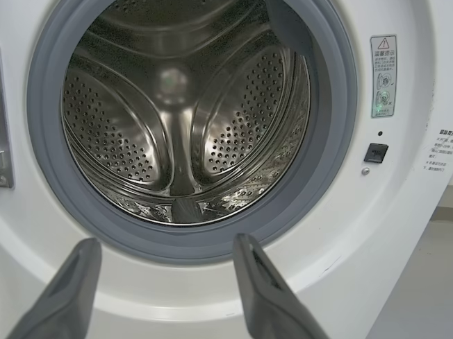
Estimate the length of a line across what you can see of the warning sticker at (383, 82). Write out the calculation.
Real size ≈ 7.8 cm
Edges: (383, 35), (383, 116)
Apparent size = 116 - 35 = 81 px
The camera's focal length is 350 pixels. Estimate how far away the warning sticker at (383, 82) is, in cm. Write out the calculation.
Distance from the camera = focal length × real size / apparent size = 350 × 7.8 / 81 = 33.7 cm
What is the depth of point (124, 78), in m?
0.587
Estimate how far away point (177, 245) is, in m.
0.411
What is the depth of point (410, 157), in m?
0.357
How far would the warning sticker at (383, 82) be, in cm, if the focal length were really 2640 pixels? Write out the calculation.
Distance from the camera = focal length × real size / apparent size = 2640 × 7.8 / 81 = 254.2 cm
